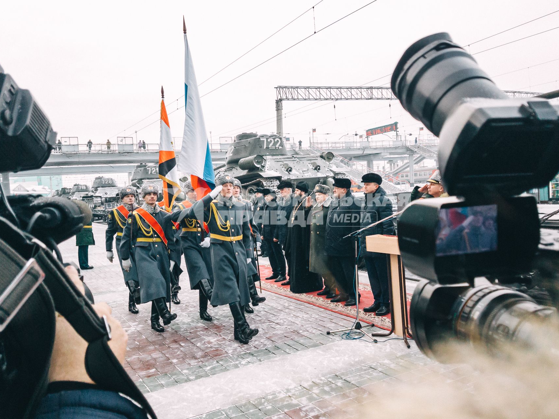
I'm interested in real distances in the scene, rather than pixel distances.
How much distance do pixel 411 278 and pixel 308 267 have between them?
6.00ft

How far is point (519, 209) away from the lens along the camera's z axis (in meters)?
1.05

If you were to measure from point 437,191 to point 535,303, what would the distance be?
5.24 m

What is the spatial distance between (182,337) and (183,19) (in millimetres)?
4520

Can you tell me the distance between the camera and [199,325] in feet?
19.8

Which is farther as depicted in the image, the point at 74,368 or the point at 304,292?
the point at 304,292

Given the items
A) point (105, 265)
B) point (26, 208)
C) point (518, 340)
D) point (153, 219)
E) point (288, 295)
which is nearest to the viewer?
point (518, 340)

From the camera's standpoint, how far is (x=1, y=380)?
96cm

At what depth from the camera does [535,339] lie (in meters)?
0.96

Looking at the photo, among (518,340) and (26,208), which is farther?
(26,208)

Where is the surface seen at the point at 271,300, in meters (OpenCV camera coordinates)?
(-0.13, 1.50, 7.30)

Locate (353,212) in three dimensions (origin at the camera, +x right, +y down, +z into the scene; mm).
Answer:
(1151, 49, 6919)

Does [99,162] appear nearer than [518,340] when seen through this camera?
No

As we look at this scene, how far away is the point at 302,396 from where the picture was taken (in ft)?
11.7

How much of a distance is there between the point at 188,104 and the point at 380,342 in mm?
4252

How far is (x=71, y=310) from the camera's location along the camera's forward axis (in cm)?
106

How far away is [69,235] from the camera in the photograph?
1318 mm

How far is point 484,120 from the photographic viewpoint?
0.84 metres

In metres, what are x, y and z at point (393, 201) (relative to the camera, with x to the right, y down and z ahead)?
(3.76, -0.26, 14.69)

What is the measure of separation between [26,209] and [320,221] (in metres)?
6.35

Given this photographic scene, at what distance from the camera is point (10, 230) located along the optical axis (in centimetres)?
99

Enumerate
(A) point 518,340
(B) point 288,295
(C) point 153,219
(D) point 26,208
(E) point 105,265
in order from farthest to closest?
(E) point 105,265 → (B) point 288,295 → (C) point 153,219 → (D) point 26,208 → (A) point 518,340

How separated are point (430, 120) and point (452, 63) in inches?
5.9
